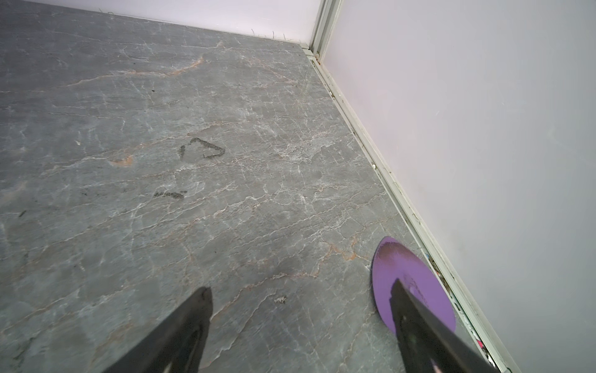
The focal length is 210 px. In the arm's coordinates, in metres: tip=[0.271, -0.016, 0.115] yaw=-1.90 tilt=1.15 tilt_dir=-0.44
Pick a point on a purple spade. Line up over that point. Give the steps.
Purple spade: pixel (410, 274)
Where the gripper would land: (268, 325)
Offset right in the picture ≈ 0.138 m
Offset up in the picture ≈ 0.041 m
Picture right, in the arm's axes = (cos(yaw), sin(yaw)) = (cos(-1.90), sin(-1.90)) = (-0.323, -0.946)
Picture up, in the arm's axes = (-sin(yaw), cos(yaw)) = (0.946, -0.323)
Move = offset right × picture right + offset up × picture up = 0.138 × (-0.323, -0.946) + 0.041 × (0.946, -0.323) = (-0.006, -0.144) m
Target = tip + move = (0.271, -0.016) + (-0.006, -0.144) = (0.265, -0.160) m
Distance to move = √((-0.006)² + (-0.144)²) = 0.144 m
Lined up before moving (within 0.02 m)? 0.144 ≥ 0.02, so no
